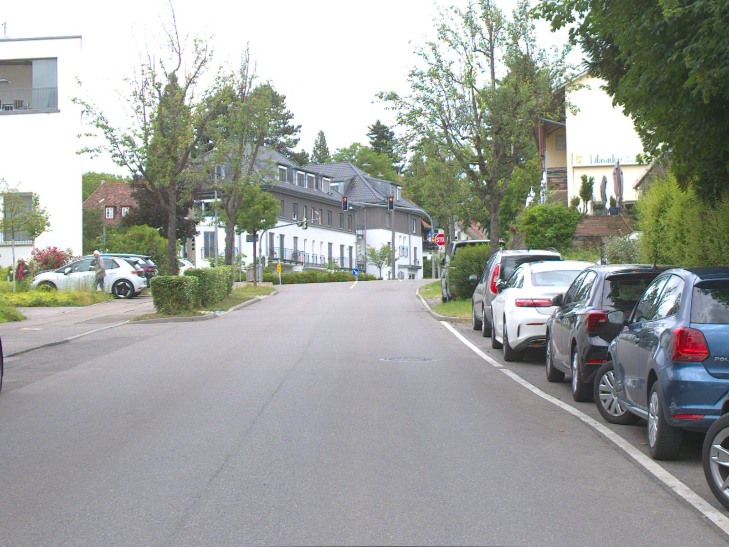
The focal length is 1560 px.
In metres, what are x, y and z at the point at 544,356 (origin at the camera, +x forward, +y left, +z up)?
(22.58, -2.61, -1.19)

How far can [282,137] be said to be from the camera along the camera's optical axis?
2172 inches

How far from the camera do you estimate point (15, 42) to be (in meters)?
70.8

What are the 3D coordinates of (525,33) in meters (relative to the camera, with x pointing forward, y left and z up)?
(38.45, -3.98, 5.88)

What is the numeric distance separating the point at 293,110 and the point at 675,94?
3711 centimetres

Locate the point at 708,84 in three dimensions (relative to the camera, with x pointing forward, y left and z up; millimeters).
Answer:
(15847, -3499, 1907)

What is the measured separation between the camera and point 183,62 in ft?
127

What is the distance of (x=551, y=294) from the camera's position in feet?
70.2

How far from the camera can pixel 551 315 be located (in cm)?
2129

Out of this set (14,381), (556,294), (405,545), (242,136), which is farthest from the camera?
(242,136)

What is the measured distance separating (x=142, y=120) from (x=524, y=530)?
30292mm

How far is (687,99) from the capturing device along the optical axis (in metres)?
18.4

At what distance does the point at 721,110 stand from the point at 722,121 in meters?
0.39

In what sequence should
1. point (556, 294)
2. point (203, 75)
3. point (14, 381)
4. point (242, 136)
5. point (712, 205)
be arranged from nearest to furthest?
point (14, 381) → point (556, 294) → point (712, 205) → point (203, 75) → point (242, 136)

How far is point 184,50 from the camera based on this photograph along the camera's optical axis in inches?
1519

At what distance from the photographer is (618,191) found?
203ft

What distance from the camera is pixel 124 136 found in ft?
127

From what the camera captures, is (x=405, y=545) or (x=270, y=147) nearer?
(x=405, y=545)

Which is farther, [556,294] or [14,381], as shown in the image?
[556,294]

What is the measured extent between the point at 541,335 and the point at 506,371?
140cm

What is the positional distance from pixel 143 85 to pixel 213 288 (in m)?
8.80

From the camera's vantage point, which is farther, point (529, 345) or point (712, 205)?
point (712, 205)

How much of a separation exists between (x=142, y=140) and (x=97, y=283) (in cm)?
1373
